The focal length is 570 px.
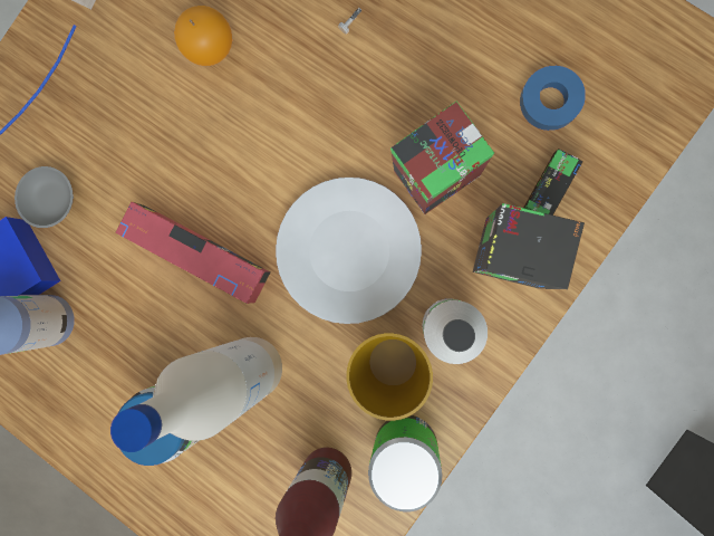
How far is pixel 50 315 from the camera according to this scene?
0.67 metres

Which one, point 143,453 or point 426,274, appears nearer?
point 143,453

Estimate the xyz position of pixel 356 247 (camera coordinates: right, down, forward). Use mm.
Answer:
(-1, -25, 683)

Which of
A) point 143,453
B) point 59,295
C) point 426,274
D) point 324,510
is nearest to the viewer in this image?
point 324,510

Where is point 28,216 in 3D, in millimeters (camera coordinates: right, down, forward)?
(-413, -65, 712)

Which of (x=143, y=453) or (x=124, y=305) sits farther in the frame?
(x=124, y=305)

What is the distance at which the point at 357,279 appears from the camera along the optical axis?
2.235 feet

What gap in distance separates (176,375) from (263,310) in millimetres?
222

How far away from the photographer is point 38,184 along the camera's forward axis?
2.368ft

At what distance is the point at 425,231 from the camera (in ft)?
2.23

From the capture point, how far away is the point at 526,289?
66.6 cm

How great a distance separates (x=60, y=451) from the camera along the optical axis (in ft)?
2.35

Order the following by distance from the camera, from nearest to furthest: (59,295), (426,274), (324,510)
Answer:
(324,510)
(426,274)
(59,295)

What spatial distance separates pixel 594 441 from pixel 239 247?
123.2 centimetres

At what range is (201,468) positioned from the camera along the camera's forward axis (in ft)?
2.29

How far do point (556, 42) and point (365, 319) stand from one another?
1.305ft

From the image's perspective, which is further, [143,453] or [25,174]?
[25,174]

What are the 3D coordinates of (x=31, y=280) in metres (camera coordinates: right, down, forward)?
(-0.393, 0.016, 0.685)

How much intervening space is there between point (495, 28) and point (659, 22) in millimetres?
188

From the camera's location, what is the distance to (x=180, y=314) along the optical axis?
2.314 ft

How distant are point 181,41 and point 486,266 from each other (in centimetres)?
43.6

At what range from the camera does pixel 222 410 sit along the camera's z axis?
1.617 feet

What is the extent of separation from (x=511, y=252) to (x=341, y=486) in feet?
0.99
